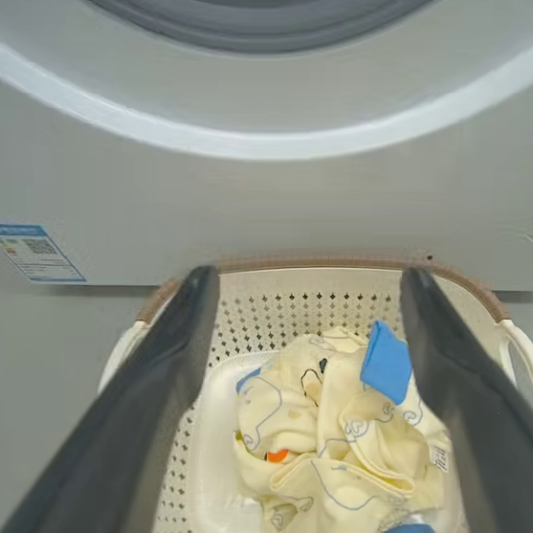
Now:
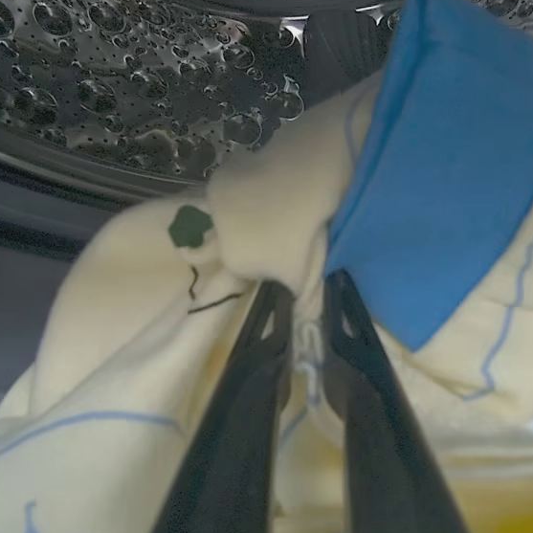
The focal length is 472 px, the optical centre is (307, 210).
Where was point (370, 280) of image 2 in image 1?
out of view
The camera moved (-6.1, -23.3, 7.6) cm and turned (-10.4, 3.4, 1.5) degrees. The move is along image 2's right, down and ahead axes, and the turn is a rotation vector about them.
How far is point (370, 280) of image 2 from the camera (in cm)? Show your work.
Match in image 1: out of view, so can't triangulate
Estimated depth ≈ 9.5 cm
